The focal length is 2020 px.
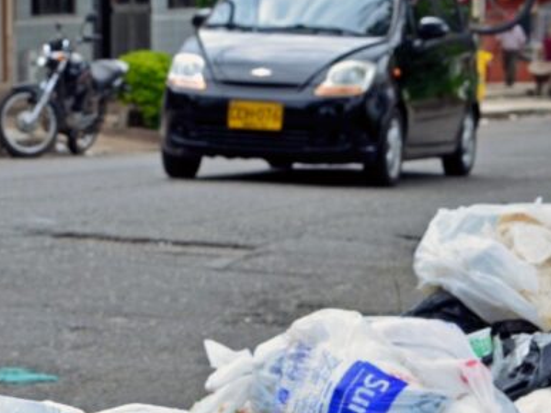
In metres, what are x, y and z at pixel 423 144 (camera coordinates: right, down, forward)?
(1.04, -0.44, 14.28)

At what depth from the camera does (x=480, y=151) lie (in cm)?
1895

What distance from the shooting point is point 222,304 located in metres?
7.34

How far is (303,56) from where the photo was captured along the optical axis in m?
13.4

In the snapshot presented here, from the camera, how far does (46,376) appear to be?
5852 millimetres

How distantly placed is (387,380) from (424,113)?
984 centimetres

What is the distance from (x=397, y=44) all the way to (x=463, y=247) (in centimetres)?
824

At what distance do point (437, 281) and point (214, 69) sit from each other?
7877mm

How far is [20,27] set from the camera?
95.0ft

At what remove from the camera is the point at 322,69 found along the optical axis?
522 inches

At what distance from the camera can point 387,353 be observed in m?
4.71

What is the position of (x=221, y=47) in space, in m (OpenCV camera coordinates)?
(-0.36, -1.06, 13.59)

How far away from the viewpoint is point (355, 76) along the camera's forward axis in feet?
43.5

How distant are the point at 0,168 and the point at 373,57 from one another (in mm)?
3772

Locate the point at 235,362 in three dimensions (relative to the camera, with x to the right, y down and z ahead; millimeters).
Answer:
(-99, 387, 4995)

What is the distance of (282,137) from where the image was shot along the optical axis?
43.2ft

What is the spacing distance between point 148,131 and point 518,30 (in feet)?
65.5
